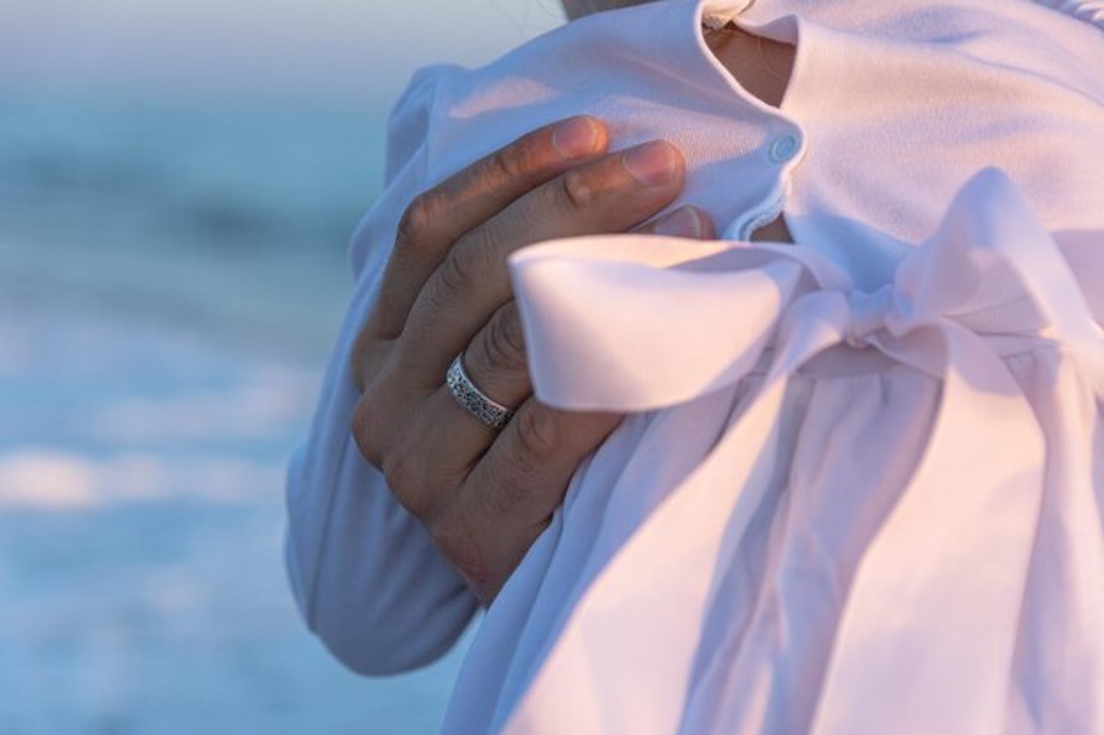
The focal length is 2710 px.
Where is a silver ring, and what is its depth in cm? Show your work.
Position in the image: (475, 397)
Endpoints: (448, 367), (503, 425)
Span in the image = √((503 − 448)² + (425 − 367)²) = 80 px
True span ≈ 2.2 cm
Distance from the camera = focal length × true span / span in the image = 2710 × 2.2 / 80 = 74.5 cm
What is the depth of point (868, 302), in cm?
65.5
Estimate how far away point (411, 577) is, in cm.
82.3
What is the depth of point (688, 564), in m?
0.64
